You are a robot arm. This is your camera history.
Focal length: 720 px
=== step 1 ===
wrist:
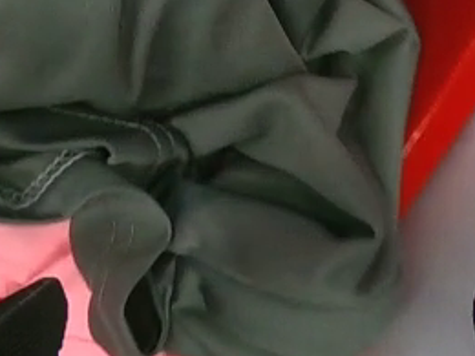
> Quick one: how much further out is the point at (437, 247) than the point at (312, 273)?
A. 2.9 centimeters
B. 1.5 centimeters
A
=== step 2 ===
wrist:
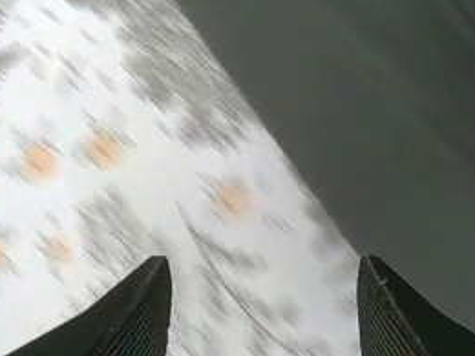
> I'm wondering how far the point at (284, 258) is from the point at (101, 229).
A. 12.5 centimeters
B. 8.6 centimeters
B
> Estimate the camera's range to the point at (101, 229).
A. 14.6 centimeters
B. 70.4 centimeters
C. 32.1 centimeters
C
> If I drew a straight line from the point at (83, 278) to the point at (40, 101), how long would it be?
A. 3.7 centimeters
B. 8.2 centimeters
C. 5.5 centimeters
B
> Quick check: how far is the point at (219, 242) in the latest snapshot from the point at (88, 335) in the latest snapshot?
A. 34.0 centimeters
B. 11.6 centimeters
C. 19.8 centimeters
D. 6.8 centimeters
C
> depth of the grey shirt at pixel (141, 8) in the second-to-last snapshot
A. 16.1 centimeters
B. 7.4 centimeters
A
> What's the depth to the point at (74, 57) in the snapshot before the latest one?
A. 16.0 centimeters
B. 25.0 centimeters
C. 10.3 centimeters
A
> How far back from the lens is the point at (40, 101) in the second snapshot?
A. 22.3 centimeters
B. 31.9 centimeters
B
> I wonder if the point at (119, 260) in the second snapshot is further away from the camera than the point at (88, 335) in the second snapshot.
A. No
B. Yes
B
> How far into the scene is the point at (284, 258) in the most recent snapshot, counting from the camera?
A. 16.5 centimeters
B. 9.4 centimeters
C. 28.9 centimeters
C
